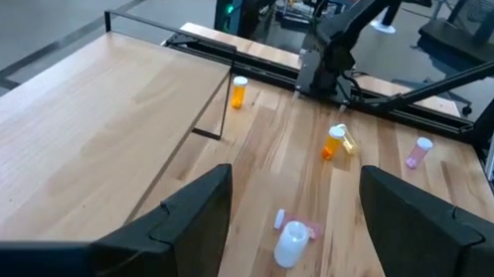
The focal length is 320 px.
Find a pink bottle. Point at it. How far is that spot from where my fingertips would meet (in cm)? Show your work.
Where the fingertips would meet: pixel (303, 180), depth ≈ 11.0 cm
Pink bottle: pixel (424, 143), depth ≈ 58.4 cm
Forward = object depth − fingertip depth = 58.4 − 11.0 = 47.4 cm
Right of the fingertips ≈ 26.6 cm
Down from the fingertips ≈ 1.5 cm
Total distance = √(forward² + right² + down²) = √(47.4² + 26.6² + 1.5²) = 54.4 cm
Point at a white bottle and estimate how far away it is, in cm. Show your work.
Position in the image: (294, 236)
Edge pixels: (279, 238), (303, 250)
Size in pixels = √((303 − 279)² + (250 − 238)²) = 27 px
Actual size ≈ 3.2 cm
Distance = focal length × actual size ÷ size in pixels = 320 × 3.2 ÷ 27 = 37.9 cm
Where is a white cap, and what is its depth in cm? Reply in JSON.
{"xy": [239, 80], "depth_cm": 64.1}
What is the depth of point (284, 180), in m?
0.526
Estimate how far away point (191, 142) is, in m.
0.549
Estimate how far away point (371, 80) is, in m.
0.834
